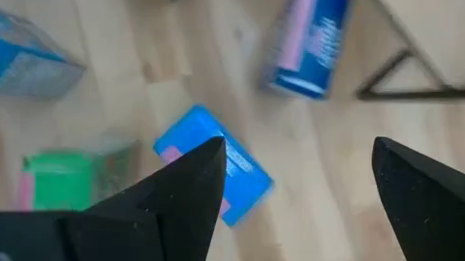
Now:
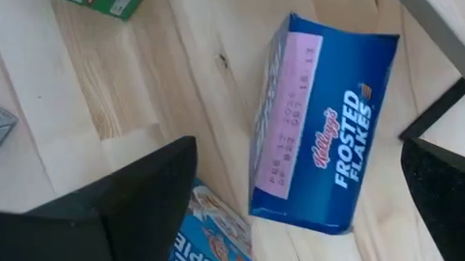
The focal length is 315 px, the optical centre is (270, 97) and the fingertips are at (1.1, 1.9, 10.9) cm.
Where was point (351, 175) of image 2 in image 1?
[326, 60]
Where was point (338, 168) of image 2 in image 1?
[320, 56]
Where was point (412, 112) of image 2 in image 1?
[362, 75]
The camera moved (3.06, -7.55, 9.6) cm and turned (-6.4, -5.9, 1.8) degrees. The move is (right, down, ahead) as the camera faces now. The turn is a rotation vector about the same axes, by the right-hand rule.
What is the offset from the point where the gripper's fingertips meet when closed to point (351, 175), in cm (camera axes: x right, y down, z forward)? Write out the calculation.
Same point in image 1: (326, 60)
Lens distortion: small
Corrected for the turn = (326, 60) rotated by (6.4, 5.9, -1.8) degrees = (360, 20)
Disparity in y = 20 - 175 = -155 px
Pixels from centre = 20 - 97 = -77 px
Depth = (focal length * move down - pixels from centre * move ahead) / disparity = (315 * (-7.55) - (-77) * 9.6) / (-155) = (-2378.25 - (-739.2)) / (-155) = -1639.05 / (-155) = 10.6 cm
Right of the camera = (x - centre x) * depth / focal length = (351 - 270) * 10.6 / 315 = 2.7 cm
Down from the camera = (y - centre y) * depth / focal length = (175 - 97) * 10.6 / 315 = 2.6 cm
Offset = (right, down, depth) - fingertips = (2.7, 2.6, 10.6) - (1.1, 1.9, 10.9) = (1.6, 0.7, -0.3) cm
If I closed now, would that point be between the fingertips? yes
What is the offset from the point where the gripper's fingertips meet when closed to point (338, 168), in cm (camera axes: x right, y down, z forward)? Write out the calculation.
Same point in image 1: (320, 56)
Lens distortion: small
Corrected for the turn = (320, 56) rotated by (6.4, 5.9, -1.8) degrees = (353, 16)
Disparity in y = 16 - 168 = -152 px
Pixels from centre = 16 - 97 = -81 px
Depth = (focal length * move down - pixels from centre * move ahead) / disparity = (315 * (-7.55) - (-81) * 9.6) / (-152) = (-2378.25 - (-777.6)) / (-152) = -1600.65 / (-152) = 10.5 cm
Right of the camera = (x - centre x) * depth / focal length = (338 - 270) * 10.5 / 315 = 2.3 cm
Down from the camera = (y - centre y) * depth / focal length = (168 - 97) * 10.5 / 315 = 2.4 cm
Offset = (right, down, depth) - fingertips = (2.3, 2.4, 10.5) - (1.1, 1.9, 10.9) = (1.2, 0.5, -0.4) cm
If I closed now, would that point be between the fingertips? yes
